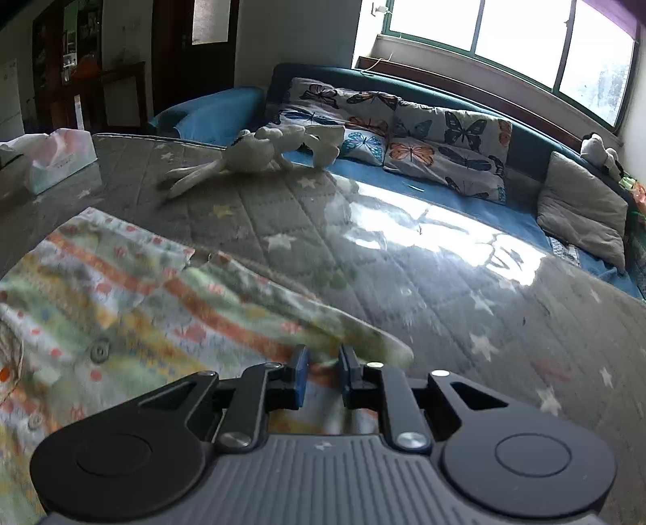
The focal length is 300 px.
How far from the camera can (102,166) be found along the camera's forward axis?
0.339 m

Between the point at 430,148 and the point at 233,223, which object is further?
the point at 430,148

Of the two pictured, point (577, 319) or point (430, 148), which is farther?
point (430, 148)

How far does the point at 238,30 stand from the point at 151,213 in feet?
6.204

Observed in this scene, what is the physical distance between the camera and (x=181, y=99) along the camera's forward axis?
6.323ft

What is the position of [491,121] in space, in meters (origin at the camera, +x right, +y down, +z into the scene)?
(0.802, -0.753, 1.117)

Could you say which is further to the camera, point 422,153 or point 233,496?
point 422,153

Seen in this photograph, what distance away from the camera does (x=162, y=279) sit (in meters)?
0.198

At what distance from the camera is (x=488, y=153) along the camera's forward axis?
1186mm

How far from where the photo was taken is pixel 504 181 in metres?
1.244

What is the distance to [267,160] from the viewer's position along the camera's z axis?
32.2 cm

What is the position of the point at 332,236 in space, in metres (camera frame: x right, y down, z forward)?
(0.008, -0.039, 0.263)

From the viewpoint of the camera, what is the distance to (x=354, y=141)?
1.209 metres

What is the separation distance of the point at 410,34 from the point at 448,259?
7.457ft

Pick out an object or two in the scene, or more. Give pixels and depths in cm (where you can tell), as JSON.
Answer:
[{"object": "white plush toy", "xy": [258, 153], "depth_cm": 31.0}, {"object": "garment", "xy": [120, 306], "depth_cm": 17.7}, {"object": "grey pillow", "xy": [582, 201]}, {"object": "tissue box", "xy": [60, 158]}]

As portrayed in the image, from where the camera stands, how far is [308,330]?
184mm

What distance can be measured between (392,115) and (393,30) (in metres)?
1.142

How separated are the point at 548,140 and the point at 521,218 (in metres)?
0.515
